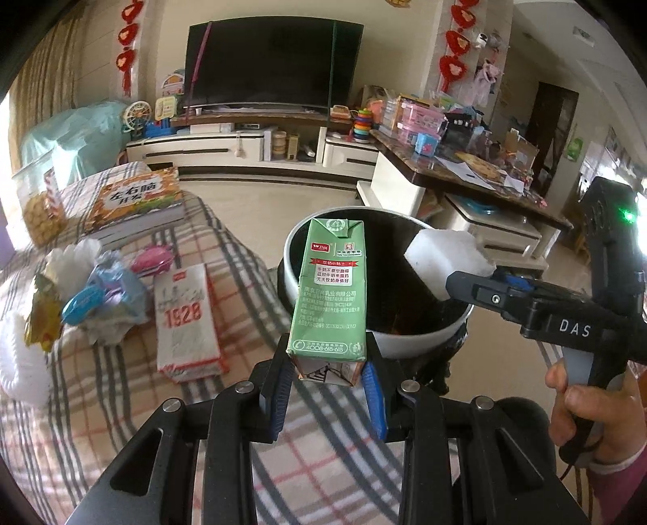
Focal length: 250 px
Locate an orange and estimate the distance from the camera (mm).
I can't tell, because I don't see any orange.
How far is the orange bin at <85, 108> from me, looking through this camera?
I don't see any orange bin in this image.
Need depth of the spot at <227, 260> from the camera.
233 millimetres, roughly.
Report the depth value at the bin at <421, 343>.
178 millimetres from the camera.
